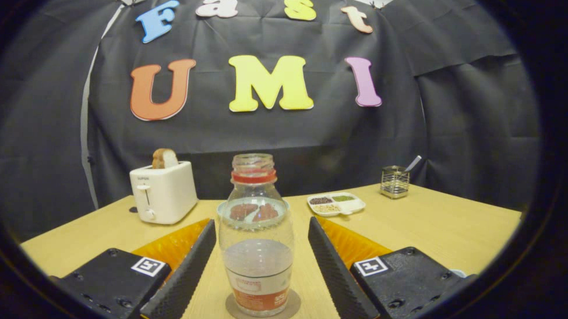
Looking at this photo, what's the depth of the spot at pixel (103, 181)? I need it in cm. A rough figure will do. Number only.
56
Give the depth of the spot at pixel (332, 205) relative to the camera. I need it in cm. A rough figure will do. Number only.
50
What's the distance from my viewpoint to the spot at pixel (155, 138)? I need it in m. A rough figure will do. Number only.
0.61
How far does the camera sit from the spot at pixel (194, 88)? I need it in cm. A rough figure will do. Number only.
64
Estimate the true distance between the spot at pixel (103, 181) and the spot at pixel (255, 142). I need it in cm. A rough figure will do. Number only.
74
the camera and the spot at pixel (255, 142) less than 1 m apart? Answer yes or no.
Yes
